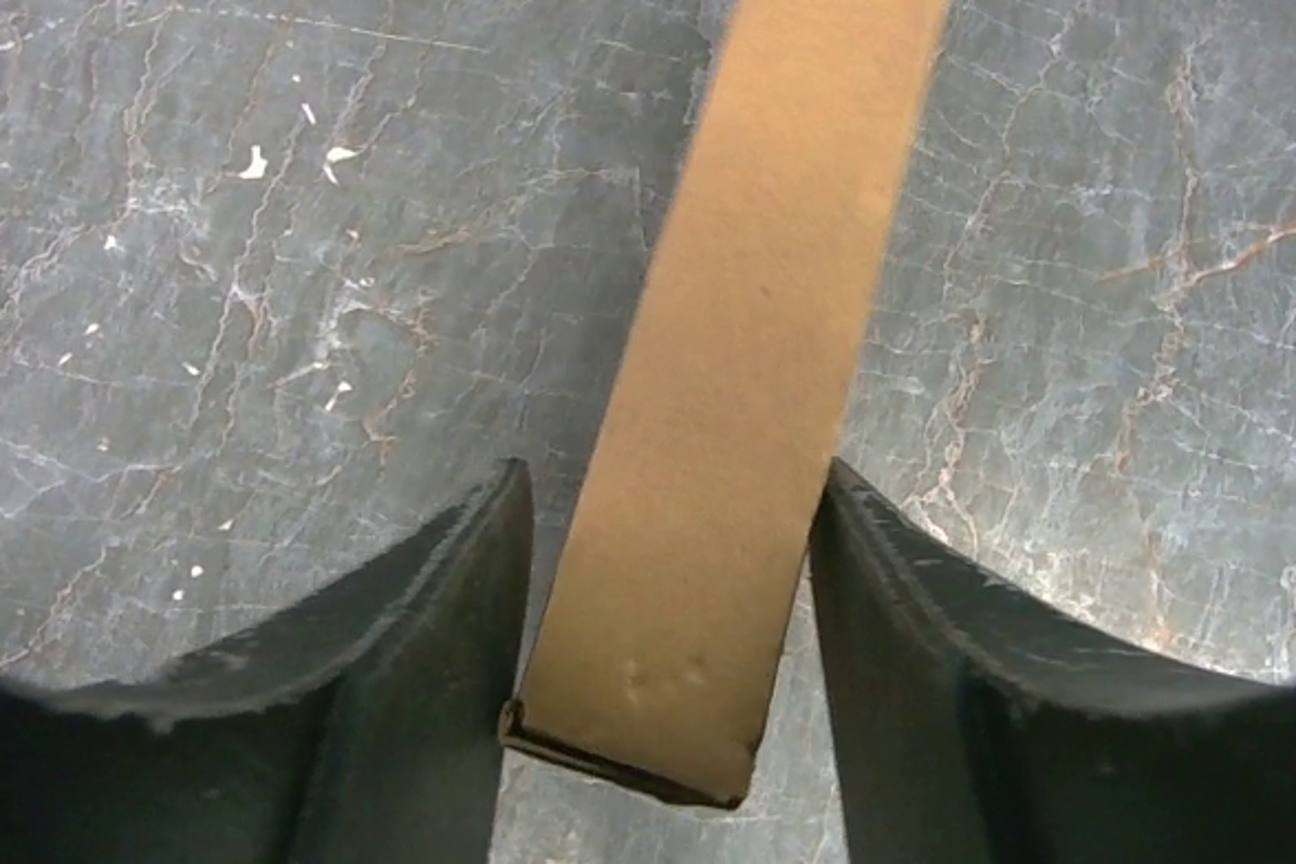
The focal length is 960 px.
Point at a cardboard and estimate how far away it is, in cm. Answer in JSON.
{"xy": [646, 684], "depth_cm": 11.4}
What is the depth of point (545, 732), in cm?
11.3
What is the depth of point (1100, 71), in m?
0.296
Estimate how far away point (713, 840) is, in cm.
23.3
